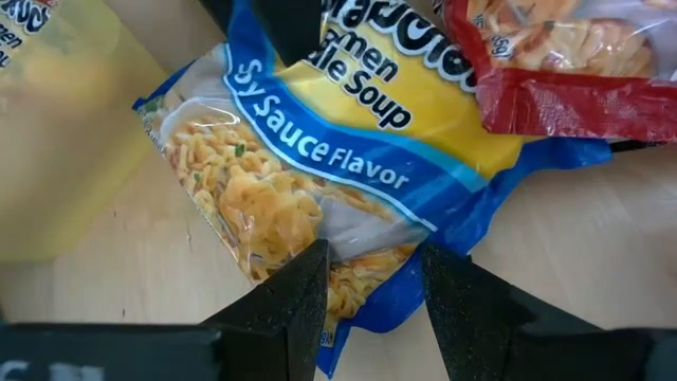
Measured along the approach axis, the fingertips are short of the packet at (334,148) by 0.010 metres.
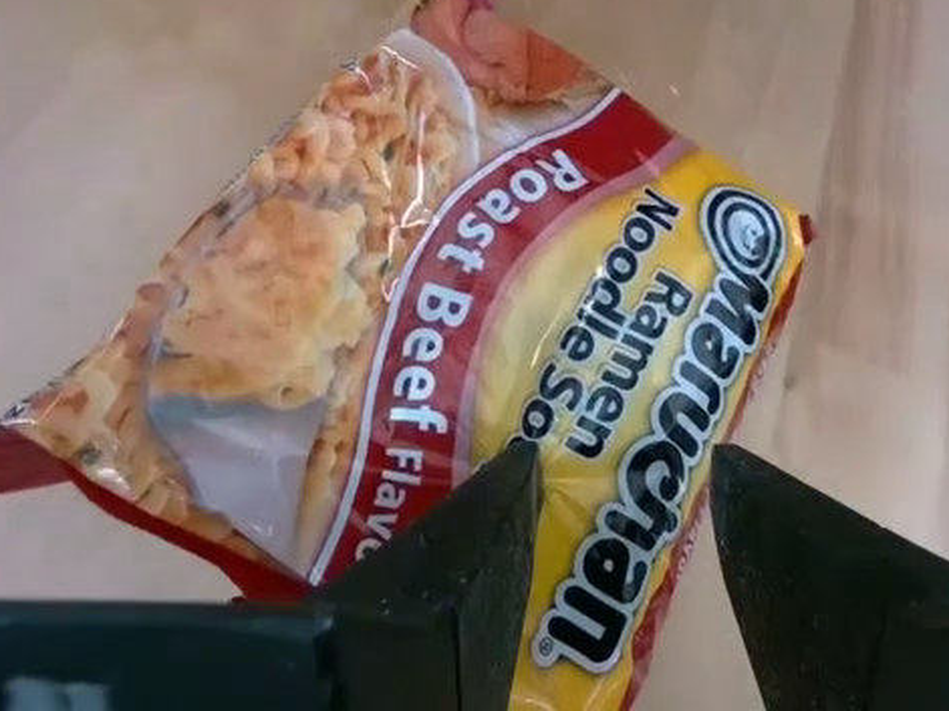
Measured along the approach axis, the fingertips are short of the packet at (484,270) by 0.021 metres.
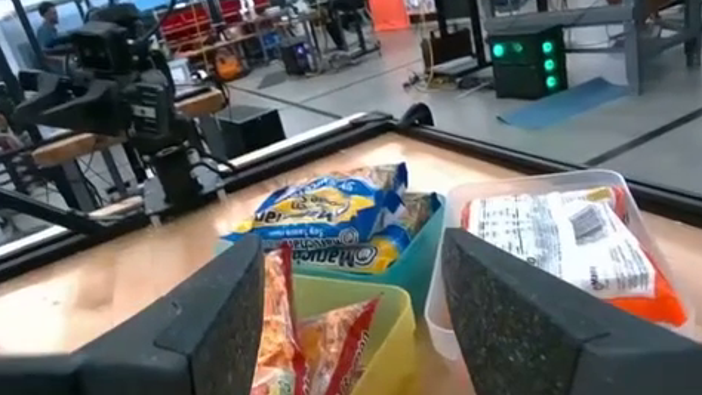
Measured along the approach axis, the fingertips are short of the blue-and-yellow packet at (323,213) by 0.250 metres.
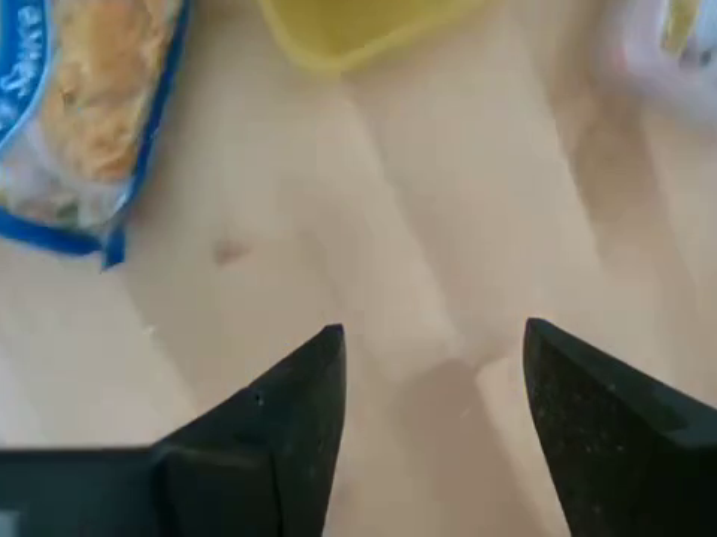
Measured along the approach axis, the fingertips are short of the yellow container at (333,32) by 0.155 metres.
